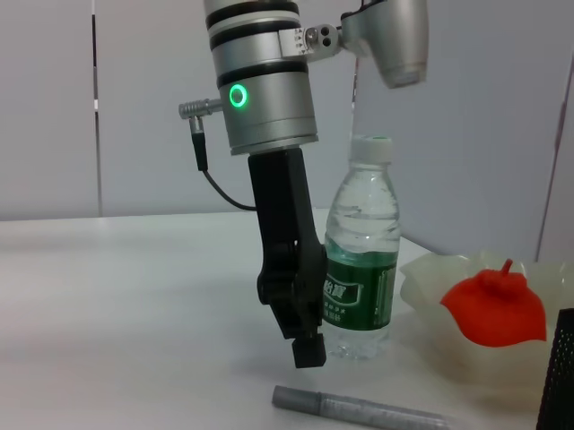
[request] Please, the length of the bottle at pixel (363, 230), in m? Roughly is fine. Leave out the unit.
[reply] 0.17
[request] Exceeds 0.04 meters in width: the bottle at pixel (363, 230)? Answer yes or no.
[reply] Yes
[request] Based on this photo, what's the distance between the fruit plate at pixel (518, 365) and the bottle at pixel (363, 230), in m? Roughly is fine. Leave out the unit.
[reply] 0.14
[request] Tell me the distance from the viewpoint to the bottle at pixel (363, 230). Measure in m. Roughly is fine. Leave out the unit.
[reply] 0.41
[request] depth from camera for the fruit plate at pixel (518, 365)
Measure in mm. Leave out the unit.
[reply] 383
